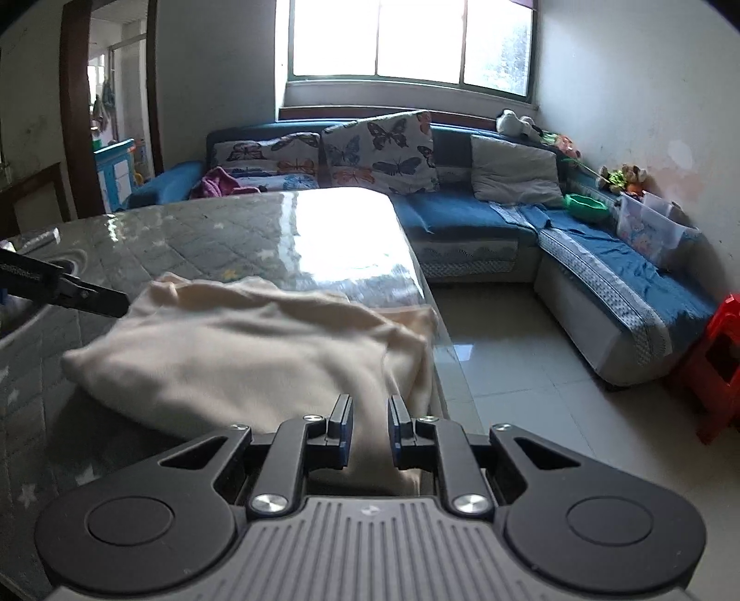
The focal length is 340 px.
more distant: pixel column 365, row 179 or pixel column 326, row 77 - pixel column 326, row 77
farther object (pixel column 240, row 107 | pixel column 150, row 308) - pixel column 240, row 107
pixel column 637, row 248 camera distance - 1.30 m
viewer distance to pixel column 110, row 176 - 2.27 m
